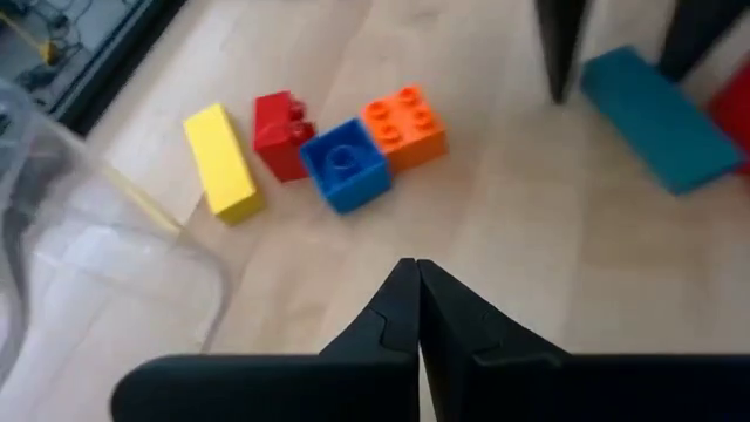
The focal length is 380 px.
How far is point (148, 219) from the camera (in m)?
0.21
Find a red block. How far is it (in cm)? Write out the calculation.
Pixel: (283, 130)
Edge pixels: (280, 181), (286, 92)
Size in the image = sqrt((286 - 280)**2 + (181 - 92)**2) = 89 px
Real size ~ 4.4 cm
Distance = focal length * real size / size in the image = 380 * 4.4 / 89 = 18.8 cm
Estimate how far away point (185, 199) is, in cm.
20.9
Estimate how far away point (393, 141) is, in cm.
17.5
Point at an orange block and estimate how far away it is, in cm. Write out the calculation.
Pixel: (400, 117)
Edge pixels: (389, 96), (422, 162)
Size in the image = sqrt((422 - 389)**2 + (162 - 96)**2) = 74 px
Real size ~ 3.6 cm
Distance = focal length * real size / size in the image = 380 * 3.6 / 74 = 18.5 cm
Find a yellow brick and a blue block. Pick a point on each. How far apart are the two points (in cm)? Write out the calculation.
Yellow brick: pixel (232, 195), depth ~ 18.7 cm
Blue block: pixel (686, 148), depth ~ 15.4 cm
Gap across the image ~ 19.9 cm
Depth gap = 18.7 - 15.4 = 3.3 cm
Straight-line distance = sqrt(gap across the image**2 + depth gap**2) = sqrt(19.9**2 + 3.3**2) = 20.2 cm
